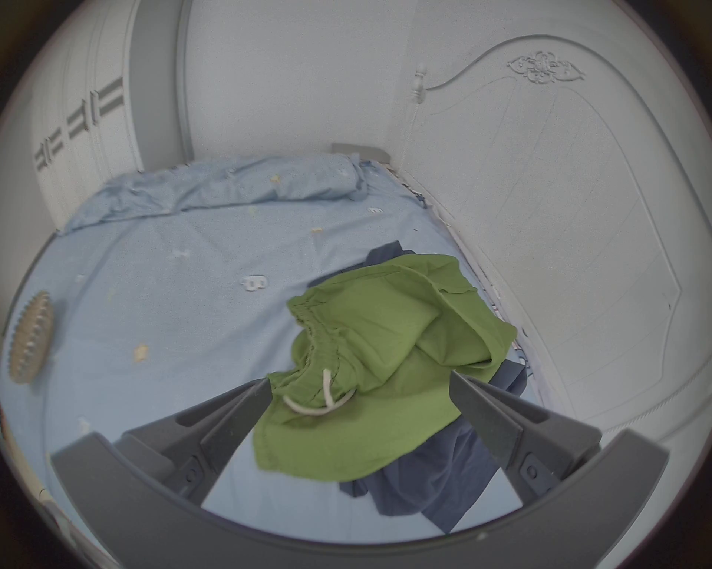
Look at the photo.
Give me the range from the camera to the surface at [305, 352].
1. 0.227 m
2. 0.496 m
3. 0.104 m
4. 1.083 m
1
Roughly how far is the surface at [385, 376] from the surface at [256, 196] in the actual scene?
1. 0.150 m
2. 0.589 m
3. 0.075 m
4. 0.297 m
2
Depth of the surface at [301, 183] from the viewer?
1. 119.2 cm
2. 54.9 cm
2
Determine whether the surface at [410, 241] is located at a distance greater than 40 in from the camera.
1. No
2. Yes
1
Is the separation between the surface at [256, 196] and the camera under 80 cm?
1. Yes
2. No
1
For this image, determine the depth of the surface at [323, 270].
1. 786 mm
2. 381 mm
2
